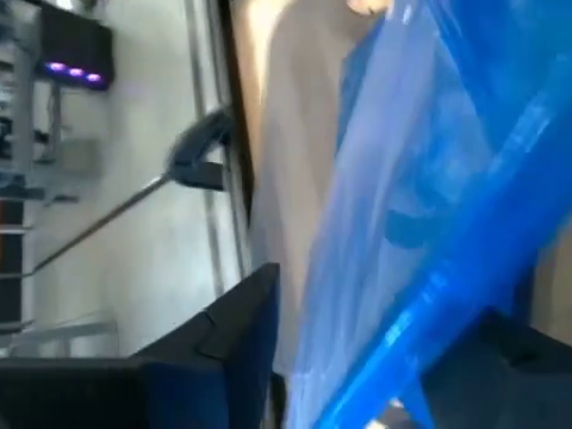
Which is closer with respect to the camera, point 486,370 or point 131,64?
point 486,370

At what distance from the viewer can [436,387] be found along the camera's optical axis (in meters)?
0.08

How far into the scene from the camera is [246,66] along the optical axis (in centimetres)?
35.8

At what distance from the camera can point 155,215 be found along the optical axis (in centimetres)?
230.2

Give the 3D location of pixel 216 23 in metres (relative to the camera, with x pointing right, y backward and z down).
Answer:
(-0.067, -0.382, -0.186)

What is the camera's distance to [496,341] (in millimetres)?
63

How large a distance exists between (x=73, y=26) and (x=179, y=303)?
86.19 inches

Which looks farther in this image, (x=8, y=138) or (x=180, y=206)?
(x=8, y=138)

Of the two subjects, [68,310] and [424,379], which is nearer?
[424,379]

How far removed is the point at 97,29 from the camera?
2.96 meters

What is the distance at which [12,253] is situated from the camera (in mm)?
3119

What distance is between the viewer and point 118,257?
2.63 meters

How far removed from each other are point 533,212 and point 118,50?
133.51 inches

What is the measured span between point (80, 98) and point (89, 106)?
0.24 meters

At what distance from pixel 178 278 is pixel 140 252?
0.48 metres

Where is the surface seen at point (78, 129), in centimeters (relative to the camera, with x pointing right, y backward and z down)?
(-177.5, -342.0, -73.0)

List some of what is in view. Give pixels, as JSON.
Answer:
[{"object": "blue case", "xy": [428, 203]}]

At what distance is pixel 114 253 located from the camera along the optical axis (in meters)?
2.67
